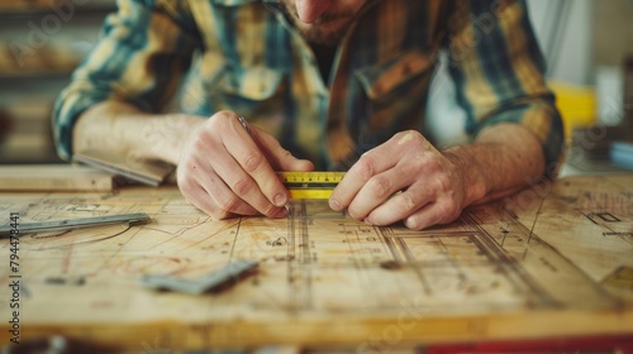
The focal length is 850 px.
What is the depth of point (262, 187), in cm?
78.2
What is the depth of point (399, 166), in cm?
77.6
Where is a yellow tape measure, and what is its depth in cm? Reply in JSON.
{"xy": [310, 183], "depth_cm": 80.2}
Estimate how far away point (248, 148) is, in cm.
77.0
